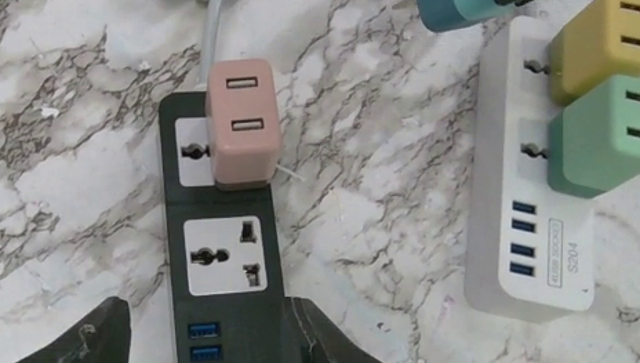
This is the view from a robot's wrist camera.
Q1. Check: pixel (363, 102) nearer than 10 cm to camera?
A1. No.

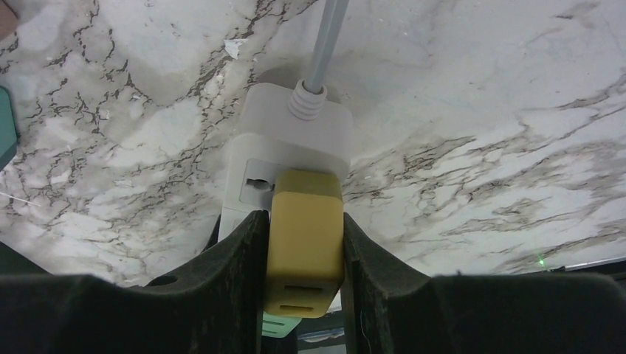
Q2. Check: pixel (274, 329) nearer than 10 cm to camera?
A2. No.

